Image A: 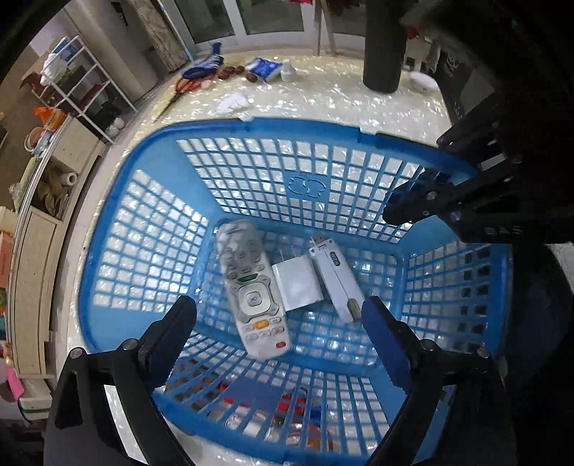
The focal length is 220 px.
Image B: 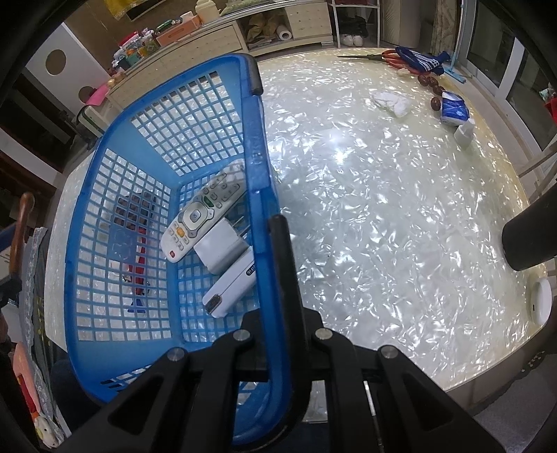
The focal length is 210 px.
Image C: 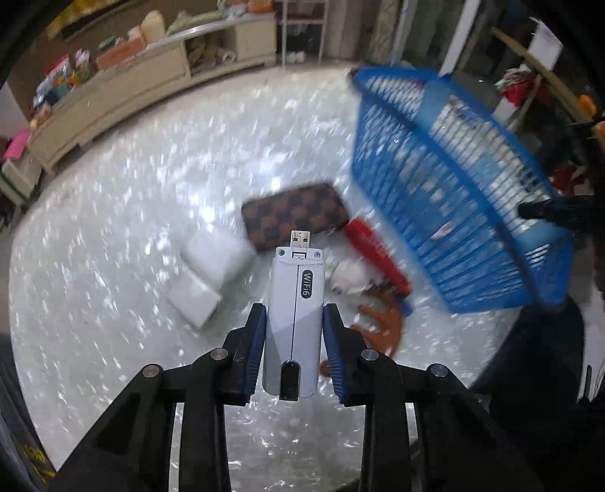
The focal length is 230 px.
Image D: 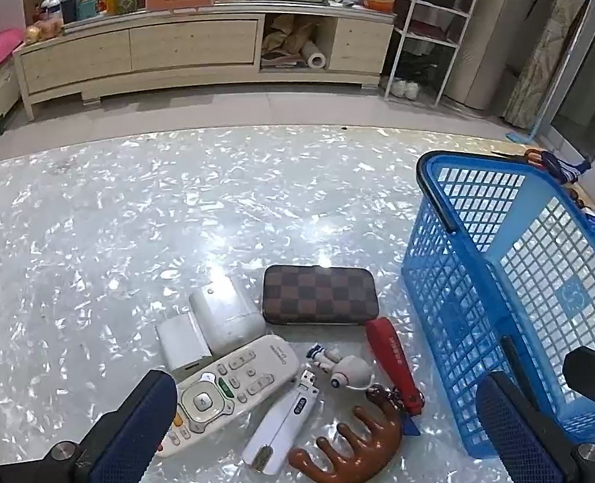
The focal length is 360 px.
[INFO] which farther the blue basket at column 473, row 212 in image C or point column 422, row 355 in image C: Point column 422, row 355 in image C.
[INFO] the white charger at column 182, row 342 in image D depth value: 27.7 cm.
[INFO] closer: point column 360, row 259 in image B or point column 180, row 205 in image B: Point column 360, row 259 in image B.
